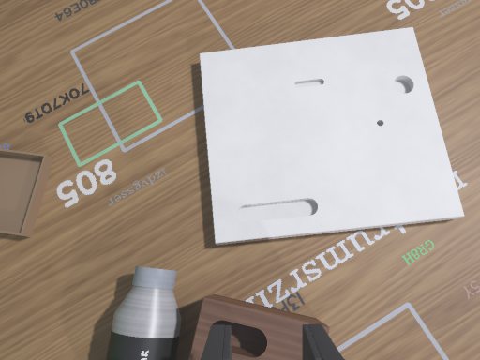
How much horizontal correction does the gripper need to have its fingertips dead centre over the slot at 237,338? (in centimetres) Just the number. 1.9
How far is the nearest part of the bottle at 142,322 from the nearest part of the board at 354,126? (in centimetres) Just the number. 3.5
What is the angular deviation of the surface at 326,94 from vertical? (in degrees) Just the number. 90
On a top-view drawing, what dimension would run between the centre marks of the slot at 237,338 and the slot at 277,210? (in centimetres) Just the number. 9.2
